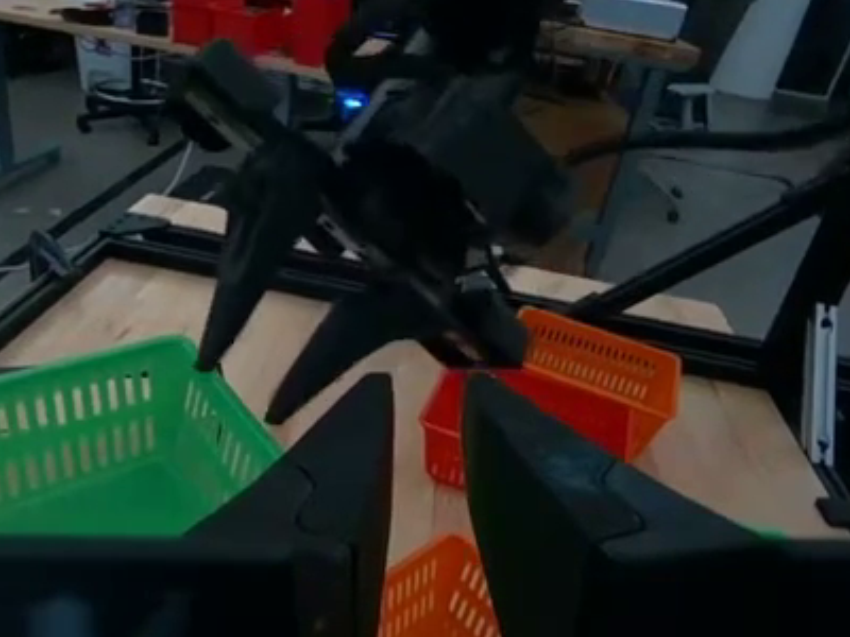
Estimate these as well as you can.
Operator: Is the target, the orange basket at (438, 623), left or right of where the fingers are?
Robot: Right
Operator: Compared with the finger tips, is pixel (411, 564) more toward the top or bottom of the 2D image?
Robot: Bottom
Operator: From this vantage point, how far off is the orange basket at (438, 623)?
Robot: ~421 mm
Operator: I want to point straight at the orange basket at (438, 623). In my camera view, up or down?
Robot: Down
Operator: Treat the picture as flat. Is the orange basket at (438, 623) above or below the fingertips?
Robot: Below
